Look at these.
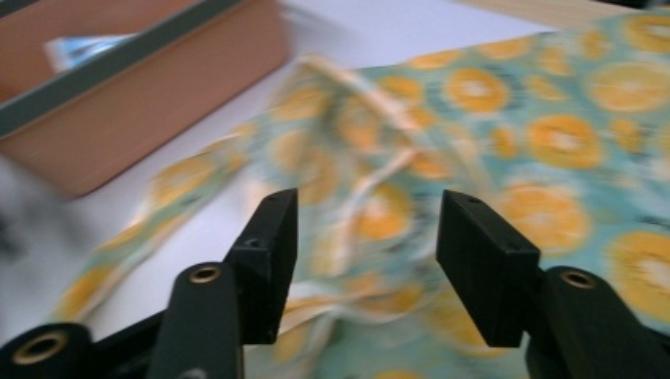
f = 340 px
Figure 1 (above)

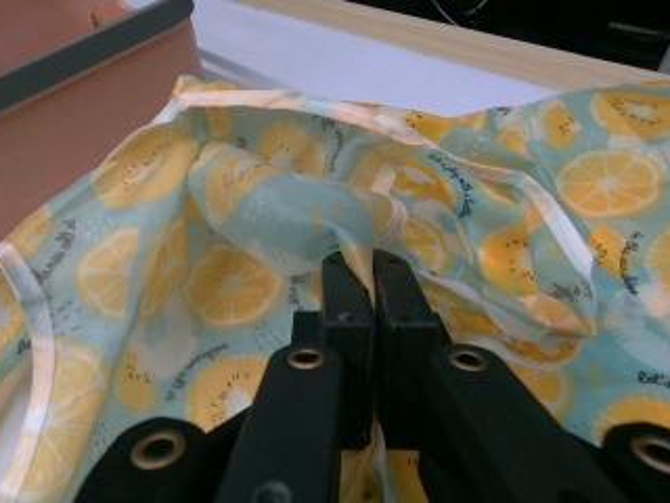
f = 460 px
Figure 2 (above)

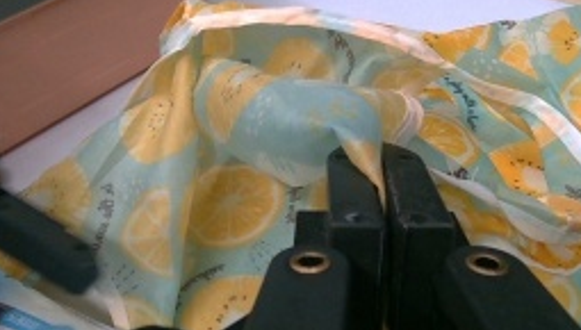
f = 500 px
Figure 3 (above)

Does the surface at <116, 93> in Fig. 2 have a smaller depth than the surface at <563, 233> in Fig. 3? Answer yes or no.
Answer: No.
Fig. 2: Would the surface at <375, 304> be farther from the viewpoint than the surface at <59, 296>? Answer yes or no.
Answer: No.
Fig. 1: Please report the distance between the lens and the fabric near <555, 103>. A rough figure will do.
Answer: 24 cm.
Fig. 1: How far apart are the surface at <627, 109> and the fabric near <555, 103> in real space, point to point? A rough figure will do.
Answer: 4 cm.
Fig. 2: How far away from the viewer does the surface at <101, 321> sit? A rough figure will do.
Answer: 15 cm.
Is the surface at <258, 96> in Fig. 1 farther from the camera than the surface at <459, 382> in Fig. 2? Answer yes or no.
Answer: Yes.
